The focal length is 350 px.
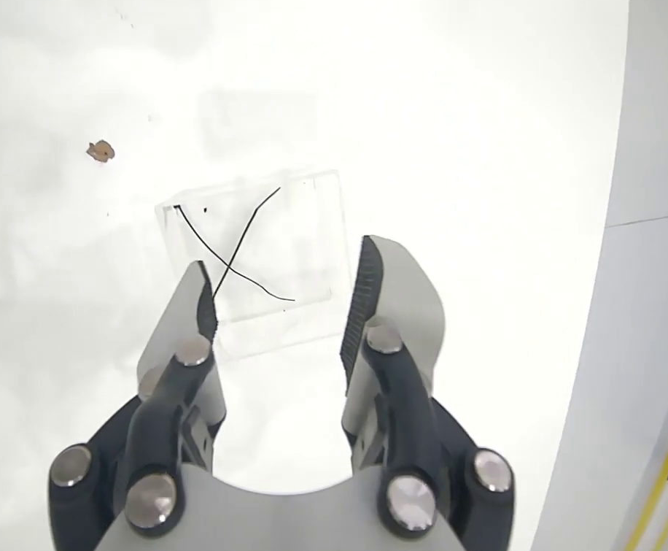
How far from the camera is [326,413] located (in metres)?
0.277

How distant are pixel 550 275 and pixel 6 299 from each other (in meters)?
0.376

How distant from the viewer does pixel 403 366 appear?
3.34 inches

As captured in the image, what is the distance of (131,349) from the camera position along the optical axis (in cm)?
21.7

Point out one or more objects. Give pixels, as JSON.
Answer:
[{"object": "clear box", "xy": [313, 204]}]

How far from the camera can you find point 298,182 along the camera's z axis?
0.698 feet

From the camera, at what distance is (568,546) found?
5.828 ft

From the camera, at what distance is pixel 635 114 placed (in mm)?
1034

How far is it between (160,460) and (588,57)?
0.330 m

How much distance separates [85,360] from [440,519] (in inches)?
9.01

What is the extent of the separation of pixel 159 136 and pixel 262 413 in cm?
19.9

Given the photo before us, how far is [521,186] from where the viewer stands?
0.852 ft

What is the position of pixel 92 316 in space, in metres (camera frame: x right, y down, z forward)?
(-0.149, 0.027, 0.202)

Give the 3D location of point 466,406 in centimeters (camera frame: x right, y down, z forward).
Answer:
(10.7, 11.0, 31.6)

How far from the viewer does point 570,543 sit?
5.820ft

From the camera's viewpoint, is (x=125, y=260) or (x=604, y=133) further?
(x=604, y=133)

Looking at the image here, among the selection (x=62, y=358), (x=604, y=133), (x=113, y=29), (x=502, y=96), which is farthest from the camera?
(x=604, y=133)

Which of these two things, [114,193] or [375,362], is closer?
[375,362]
